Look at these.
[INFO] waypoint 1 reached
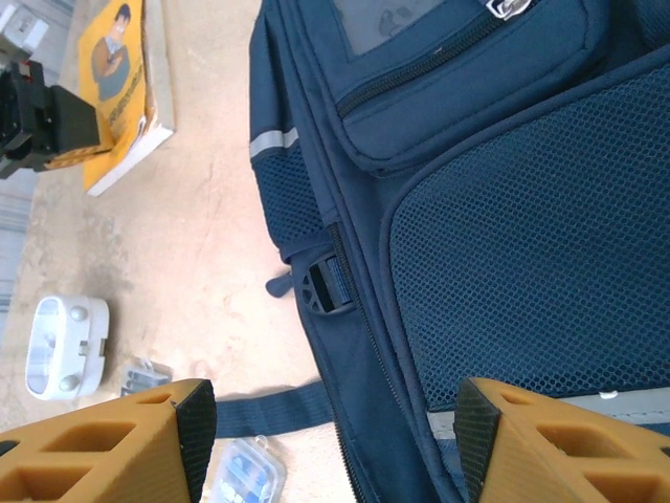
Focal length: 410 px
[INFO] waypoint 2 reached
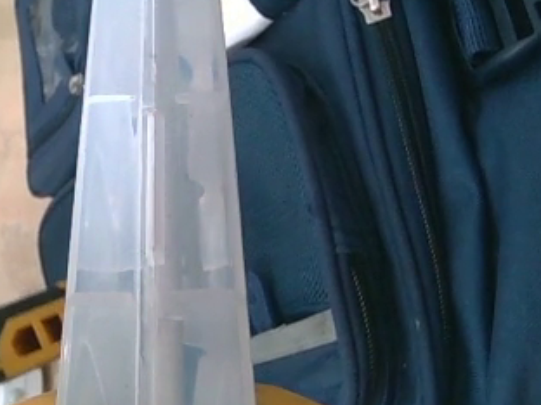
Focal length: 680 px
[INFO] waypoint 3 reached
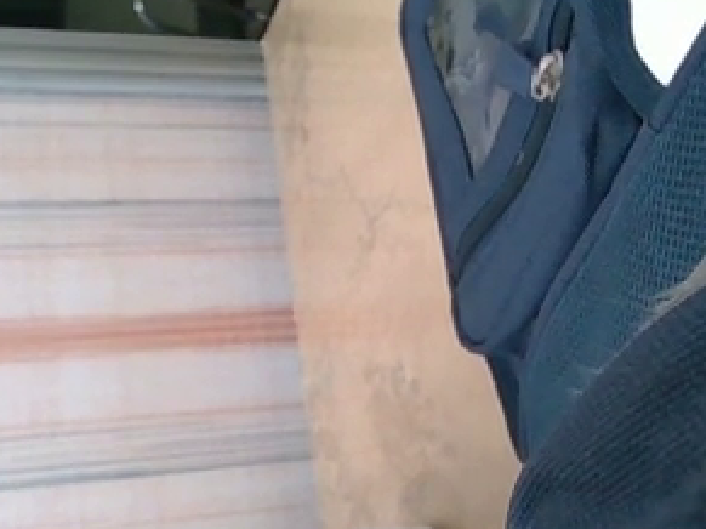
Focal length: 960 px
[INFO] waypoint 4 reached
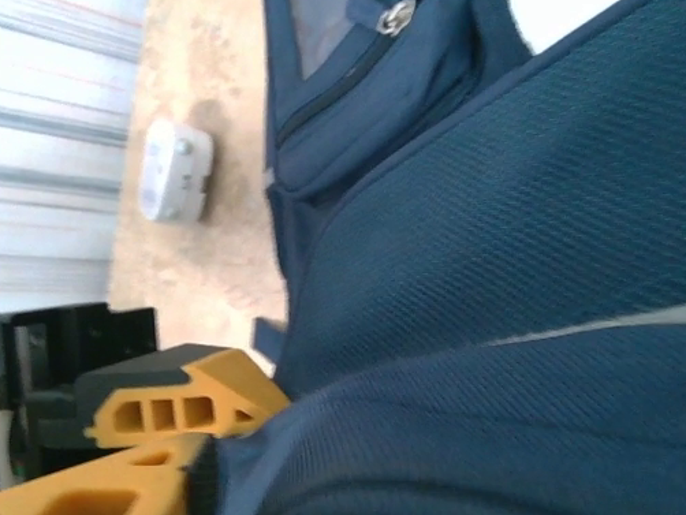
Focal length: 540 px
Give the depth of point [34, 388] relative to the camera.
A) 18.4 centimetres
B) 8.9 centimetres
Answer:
A
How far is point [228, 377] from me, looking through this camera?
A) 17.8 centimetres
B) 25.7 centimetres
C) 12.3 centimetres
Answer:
A
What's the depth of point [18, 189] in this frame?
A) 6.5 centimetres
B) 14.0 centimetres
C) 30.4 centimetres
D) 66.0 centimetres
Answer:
D
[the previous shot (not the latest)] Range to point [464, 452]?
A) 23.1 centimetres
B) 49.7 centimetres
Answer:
B
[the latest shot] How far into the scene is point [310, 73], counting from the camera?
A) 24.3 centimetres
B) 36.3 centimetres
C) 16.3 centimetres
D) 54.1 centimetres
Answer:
A
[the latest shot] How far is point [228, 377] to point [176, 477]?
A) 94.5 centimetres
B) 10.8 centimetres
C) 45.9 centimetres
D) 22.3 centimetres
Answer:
B
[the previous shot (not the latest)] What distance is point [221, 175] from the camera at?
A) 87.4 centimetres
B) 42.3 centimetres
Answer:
A
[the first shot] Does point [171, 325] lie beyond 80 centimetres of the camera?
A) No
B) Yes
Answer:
A
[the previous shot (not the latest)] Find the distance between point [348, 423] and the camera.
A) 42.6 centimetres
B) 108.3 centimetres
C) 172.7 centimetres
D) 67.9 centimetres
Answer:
D
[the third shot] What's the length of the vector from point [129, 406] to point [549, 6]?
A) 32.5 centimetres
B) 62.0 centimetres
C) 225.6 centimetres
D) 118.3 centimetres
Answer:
B
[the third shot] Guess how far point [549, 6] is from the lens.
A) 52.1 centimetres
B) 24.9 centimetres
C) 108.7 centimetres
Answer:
B
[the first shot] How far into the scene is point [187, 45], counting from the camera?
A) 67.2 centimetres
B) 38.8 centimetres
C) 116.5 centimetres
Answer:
B
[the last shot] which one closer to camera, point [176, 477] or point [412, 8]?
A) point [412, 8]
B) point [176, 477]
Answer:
B
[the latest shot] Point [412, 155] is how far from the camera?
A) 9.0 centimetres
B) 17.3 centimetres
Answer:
B
